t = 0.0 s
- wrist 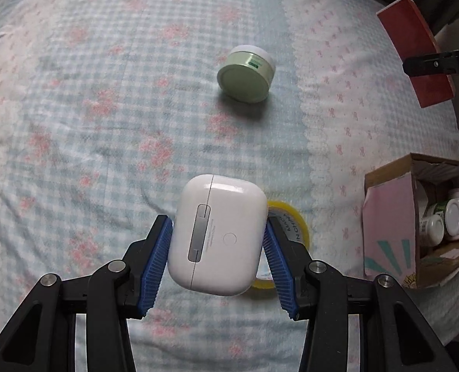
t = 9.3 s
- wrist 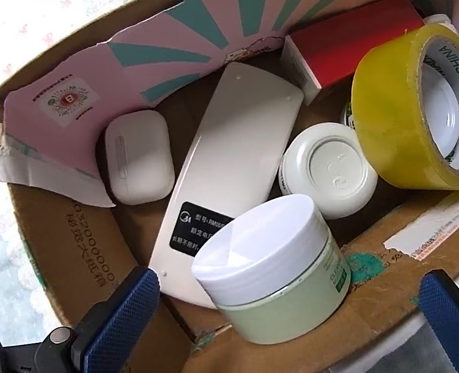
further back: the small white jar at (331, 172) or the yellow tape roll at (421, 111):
the small white jar
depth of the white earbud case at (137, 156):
189 mm
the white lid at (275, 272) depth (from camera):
118 mm
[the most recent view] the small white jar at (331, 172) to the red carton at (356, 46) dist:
85 mm
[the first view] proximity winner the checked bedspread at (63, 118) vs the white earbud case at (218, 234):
the white earbud case
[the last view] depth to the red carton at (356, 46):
169 mm
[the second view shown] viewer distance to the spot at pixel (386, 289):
120 mm
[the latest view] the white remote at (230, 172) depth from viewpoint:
187 mm
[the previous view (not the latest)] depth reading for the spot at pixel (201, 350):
233 mm
